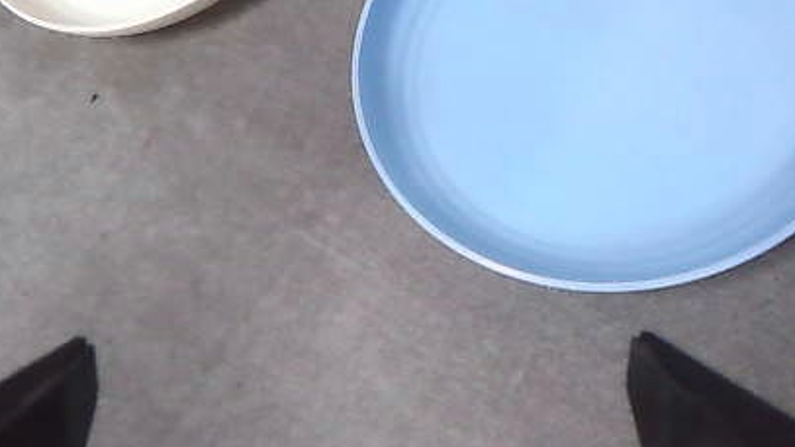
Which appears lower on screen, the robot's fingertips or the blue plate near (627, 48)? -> the robot's fingertips
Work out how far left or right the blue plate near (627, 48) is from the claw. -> 10.7 centimeters right
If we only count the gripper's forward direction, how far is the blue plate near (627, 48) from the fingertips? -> 24.4 centimeters
